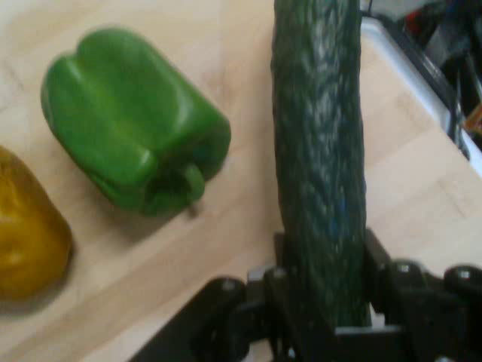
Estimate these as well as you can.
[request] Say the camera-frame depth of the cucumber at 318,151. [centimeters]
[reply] 15.8 centimeters
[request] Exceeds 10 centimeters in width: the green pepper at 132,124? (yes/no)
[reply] No
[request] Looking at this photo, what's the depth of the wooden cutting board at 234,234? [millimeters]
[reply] 241 millimeters
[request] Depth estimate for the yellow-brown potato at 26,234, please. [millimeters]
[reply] 205 millimeters
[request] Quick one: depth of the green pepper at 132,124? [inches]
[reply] 7.4 inches
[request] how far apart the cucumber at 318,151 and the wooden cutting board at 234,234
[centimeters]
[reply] 9.7 centimeters
